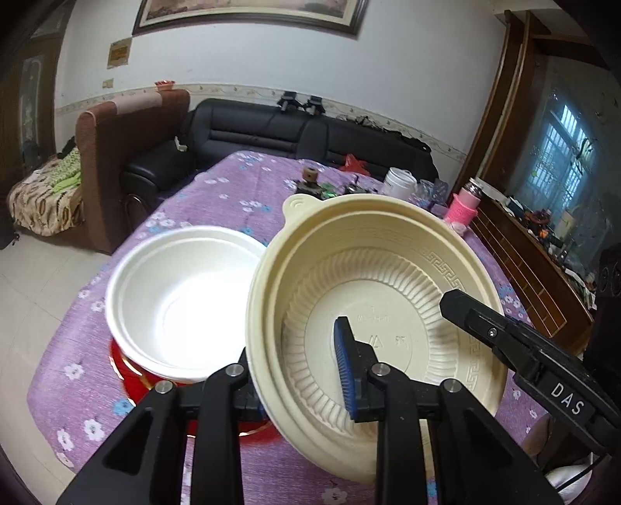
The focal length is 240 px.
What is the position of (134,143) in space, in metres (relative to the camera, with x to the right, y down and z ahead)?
(-1.004, -0.679, 0.970)

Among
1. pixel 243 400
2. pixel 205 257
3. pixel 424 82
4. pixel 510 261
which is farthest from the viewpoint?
pixel 424 82

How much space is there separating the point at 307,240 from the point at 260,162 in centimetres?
65.0

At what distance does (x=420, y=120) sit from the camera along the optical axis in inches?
58.23

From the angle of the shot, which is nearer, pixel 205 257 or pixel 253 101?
pixel 205 257

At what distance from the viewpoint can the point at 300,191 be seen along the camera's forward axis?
47.4 cm

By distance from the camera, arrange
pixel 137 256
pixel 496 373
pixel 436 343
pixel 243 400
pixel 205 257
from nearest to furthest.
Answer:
pixel 243 400
pixel 496 373
pixel 436 343
pixel 137 256
pixel 205 257

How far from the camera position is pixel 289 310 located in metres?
0.116

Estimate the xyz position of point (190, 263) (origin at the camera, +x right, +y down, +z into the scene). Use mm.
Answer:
(-114, 2, 208)

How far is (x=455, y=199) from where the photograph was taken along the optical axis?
59.5 cm

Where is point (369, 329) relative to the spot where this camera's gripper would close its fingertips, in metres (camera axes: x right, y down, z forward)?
(0.036, 0.006, 0.006)

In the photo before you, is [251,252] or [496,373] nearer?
[496,373]

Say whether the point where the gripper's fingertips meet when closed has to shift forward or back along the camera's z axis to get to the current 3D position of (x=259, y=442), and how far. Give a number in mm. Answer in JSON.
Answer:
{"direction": "forward", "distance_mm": 35}

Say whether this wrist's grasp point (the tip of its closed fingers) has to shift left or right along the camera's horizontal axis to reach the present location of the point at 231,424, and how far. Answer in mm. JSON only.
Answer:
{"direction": "left", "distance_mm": 21}

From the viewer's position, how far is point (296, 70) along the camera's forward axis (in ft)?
4.259

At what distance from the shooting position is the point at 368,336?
0.134 meters

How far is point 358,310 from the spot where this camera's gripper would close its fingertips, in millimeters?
32

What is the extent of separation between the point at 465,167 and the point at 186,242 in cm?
191.7

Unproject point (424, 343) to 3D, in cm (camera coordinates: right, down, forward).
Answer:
(7.5, 5.4, 13.8)

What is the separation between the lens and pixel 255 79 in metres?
1.335

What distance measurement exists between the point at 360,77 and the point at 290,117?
2.040 ft

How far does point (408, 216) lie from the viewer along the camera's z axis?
0.134 meters

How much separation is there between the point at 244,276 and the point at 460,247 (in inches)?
7.16

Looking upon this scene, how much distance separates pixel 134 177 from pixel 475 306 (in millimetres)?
1456

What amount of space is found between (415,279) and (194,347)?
0.174 meters

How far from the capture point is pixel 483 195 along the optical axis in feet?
3.936

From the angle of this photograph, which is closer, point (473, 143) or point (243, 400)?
point (243, 400)
